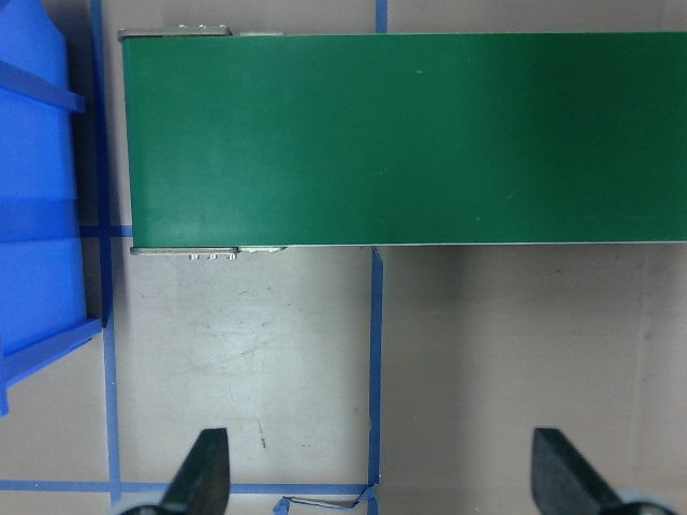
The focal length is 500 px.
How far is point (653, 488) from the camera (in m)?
0.47
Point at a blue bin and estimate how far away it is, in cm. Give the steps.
Position in the image: (44, 322)
Opposite edges: (50, 23), (50, 363)
Apparent size = 363 − 23 = 340 px
Physical size ≈ 26.2 cm
Distance = focal length × physical size ÷ apparent size = 500 × 26.2 ÷ 340 = 38.5 cm
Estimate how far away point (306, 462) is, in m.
0.46
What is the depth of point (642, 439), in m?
0.46
